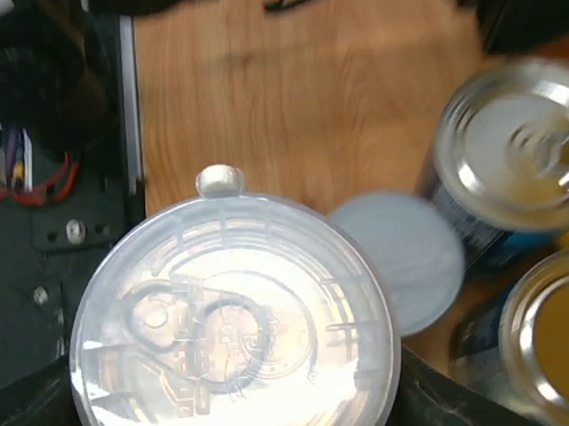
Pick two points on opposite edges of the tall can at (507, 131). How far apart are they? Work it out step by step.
Real span ≈ 8.3 cm
Edges: (474, 77), (566, 227)
Span in pixels = √((566 - 474)² + (227 - 77)²) = 176 px
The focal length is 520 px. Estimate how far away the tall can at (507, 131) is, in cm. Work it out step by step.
Depth = focal length × real span / span in pixels = 520 × 8.3 / 176 = 24.5 cm
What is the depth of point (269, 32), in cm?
39.7
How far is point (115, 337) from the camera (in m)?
0.100
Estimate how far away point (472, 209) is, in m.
0.237
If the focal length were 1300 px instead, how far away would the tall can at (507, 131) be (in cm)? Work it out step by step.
Depth = focal length × real span / span in pixels = 1300 × 8.3 / 176 = 61.3 cm
